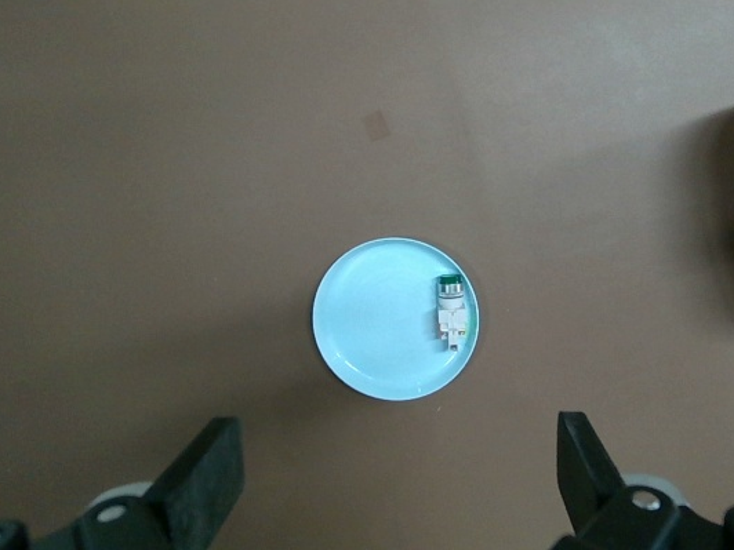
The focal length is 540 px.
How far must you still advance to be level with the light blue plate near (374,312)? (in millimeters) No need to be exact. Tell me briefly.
About 434 mm along the axis.
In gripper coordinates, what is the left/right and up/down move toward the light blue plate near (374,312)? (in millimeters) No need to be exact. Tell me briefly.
Shift 60 mm to the left and 74 mm down.
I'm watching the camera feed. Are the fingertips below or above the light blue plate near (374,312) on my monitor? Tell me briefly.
In the photo, the fingertips are below the light blue plate near (374,312).
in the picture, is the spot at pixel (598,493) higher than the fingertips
No.
